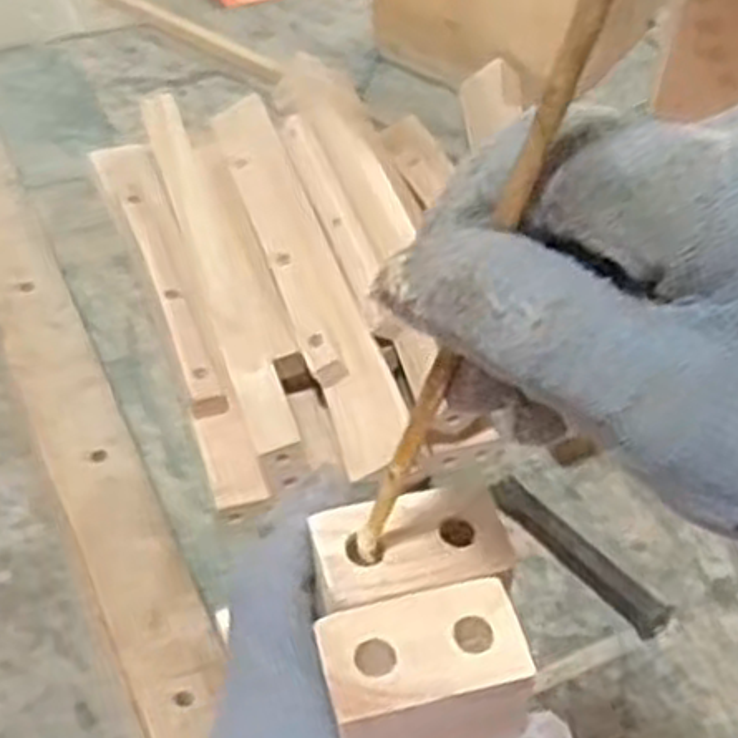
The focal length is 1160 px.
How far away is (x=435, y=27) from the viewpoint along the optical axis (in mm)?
1101

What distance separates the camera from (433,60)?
1.120 meters

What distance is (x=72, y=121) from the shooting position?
41.49 inches

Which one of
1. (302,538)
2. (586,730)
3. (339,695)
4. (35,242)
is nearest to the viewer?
(339,695)

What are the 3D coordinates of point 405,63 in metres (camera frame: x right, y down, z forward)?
(0.036, -0.299, 1.131)

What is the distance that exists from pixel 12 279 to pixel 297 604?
625 millimetres

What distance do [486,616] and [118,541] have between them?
0.458 metres

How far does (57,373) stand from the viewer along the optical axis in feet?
2.575

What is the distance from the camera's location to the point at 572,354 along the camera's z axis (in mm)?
197

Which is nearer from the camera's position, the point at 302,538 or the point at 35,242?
the point at 302,538

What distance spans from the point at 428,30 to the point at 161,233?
39.7 cm

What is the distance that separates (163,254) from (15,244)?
0.401 ft

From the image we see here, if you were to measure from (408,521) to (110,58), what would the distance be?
0.935 meters

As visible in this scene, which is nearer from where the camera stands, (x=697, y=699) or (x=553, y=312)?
(x=553, y=312)

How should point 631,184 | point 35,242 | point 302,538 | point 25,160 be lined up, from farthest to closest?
point 25,160 > point 35,242 > point 302,538 > point 631,184

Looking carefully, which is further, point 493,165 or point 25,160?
point 25,160

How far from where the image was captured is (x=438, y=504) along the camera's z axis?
0.298 meters

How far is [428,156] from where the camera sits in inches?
37.21

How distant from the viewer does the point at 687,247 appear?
190 mm

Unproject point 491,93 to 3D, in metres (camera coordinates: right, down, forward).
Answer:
(0.106, -0.237, 0.993)

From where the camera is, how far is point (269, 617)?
0.286 metres

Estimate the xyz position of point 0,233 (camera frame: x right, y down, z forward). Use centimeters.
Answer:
(-28.0, -10.4, 88.4)

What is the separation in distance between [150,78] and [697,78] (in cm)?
51.5
